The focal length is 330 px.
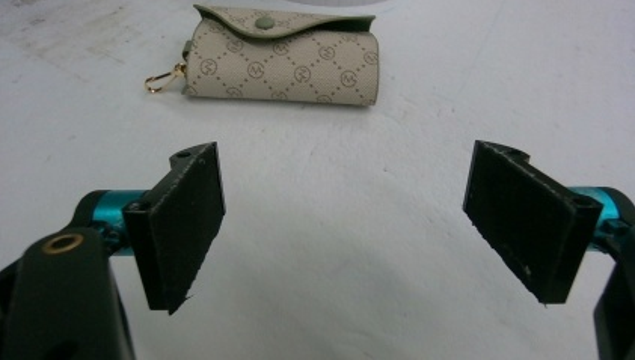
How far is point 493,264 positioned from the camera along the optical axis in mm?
135

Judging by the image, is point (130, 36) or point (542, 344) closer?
point (542, 344)

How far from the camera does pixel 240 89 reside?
0.561 feet

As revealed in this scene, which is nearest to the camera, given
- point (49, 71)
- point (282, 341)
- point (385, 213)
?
point (282, 341)

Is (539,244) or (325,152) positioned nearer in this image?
(539,244)

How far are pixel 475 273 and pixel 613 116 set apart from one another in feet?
0.49

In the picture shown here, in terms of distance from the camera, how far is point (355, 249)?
135 mm

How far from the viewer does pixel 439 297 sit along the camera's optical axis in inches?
4.95

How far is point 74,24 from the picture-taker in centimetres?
21.4

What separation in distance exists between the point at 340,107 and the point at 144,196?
5.19 inches

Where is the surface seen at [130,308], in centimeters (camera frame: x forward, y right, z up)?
(11.6, -6.6, -4.6)

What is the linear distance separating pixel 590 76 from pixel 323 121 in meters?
0.19

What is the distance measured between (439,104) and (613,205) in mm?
127

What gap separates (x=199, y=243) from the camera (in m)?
0.09

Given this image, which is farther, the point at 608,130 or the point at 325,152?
the point at 608,130

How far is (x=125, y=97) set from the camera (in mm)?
178

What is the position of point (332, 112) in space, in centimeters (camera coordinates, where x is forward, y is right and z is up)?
(18.2, 0.8, 3.8)

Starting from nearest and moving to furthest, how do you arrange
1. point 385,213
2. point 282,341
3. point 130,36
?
point 282,341
point 385,213
point 130,36

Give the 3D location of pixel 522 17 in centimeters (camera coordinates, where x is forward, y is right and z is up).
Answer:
(25.9, 16.4, 13.0)

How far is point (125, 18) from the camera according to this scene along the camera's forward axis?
8.71 inches

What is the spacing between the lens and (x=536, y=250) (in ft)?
0.25

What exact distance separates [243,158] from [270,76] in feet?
0.15

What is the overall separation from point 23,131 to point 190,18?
0.12 meters
